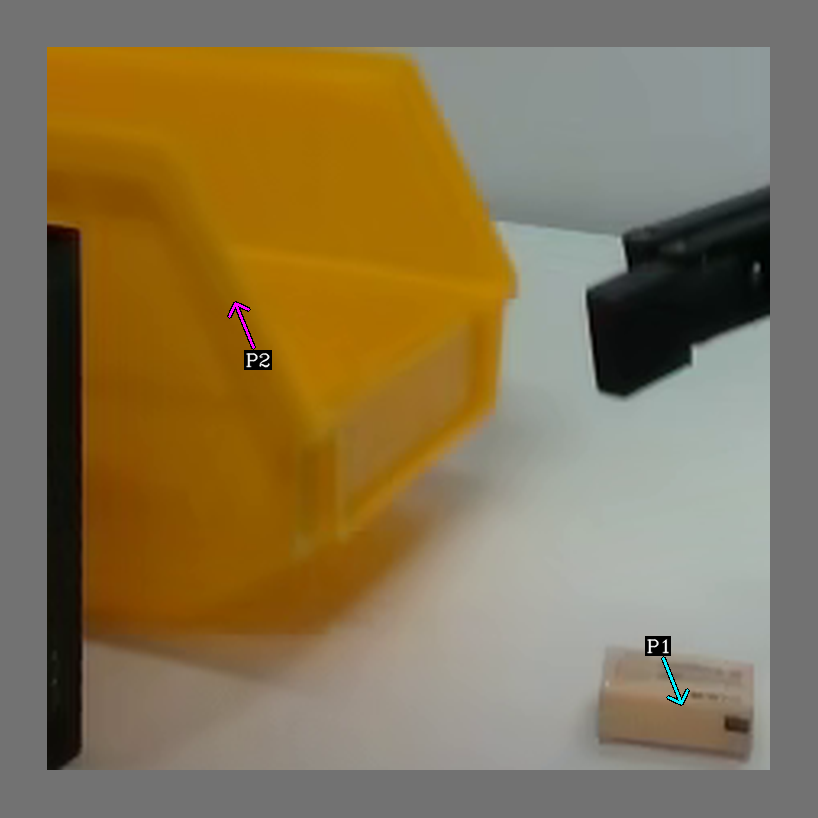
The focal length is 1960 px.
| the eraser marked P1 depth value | 16.1 in |
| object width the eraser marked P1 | 0.8 in |
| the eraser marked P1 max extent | 1.2 in |
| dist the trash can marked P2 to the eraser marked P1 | 4.9 in |
